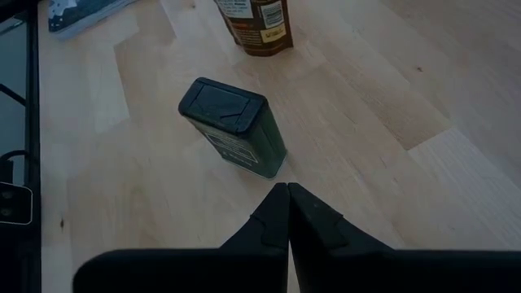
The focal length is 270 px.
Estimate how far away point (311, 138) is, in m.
0.234
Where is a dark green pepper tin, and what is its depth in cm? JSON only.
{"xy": [226, 111], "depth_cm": 16.4}
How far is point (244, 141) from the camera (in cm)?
16.5
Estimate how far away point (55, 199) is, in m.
0.274
